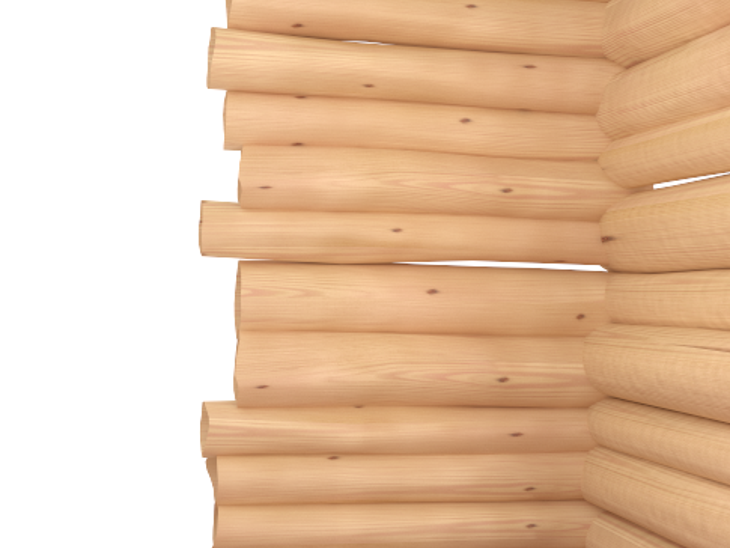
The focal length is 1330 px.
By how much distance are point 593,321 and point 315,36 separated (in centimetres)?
242

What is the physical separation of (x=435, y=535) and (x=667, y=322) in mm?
1936

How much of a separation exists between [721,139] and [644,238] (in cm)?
112

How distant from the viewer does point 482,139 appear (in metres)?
8.11

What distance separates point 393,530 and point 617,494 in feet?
4.49

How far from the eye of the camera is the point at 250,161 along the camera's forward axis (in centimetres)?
785

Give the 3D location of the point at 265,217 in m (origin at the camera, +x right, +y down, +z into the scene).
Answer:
(-0.57, -0.33, 7.90)

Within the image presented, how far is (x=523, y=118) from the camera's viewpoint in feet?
26.8

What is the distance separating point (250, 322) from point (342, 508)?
4.06 ft

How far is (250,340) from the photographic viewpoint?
25.9 ft

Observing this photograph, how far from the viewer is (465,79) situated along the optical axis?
797 cm

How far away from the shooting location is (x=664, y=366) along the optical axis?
680cm

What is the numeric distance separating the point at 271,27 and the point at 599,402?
2.99 m

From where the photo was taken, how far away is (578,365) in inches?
320

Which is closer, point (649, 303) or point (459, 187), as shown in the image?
point (649, 303)

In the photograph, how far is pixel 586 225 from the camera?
827cm

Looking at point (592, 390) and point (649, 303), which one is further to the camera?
point (592, 390)

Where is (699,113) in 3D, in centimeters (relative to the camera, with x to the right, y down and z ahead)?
(176, -85, 696)

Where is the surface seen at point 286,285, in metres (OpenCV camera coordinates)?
(-0.46, 0.07, 7.94)

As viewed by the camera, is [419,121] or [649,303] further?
[419,121]

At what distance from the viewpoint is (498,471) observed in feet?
26.7
